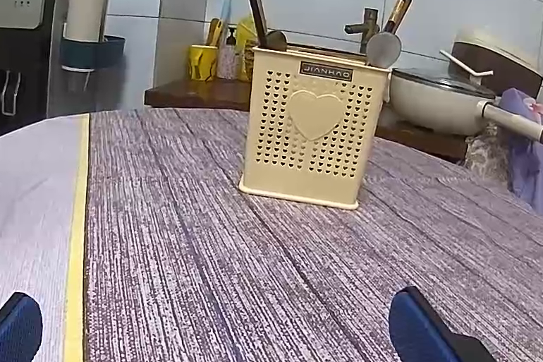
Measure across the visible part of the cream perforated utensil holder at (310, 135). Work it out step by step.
True span ≈ 13.0 cm
Edge pixels: (249, 118), (373, 134)
Span in pixels = √((373 − 249)² + (134 − 118)²) = 125 px
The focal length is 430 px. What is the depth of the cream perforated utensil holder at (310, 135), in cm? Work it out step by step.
Depth = focal length × true span ÷ span in pixels = 430 × 13.0 ÷ 125 = 44.7 cm
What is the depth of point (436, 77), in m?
0.944
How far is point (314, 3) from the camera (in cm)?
131.1
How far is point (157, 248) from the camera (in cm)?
33.6
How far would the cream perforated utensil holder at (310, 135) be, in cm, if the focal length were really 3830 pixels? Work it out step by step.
Depth = focal length × true span ÷ span in pixels = 3830 × 13.0 ÷ 125 = 398.3 cm
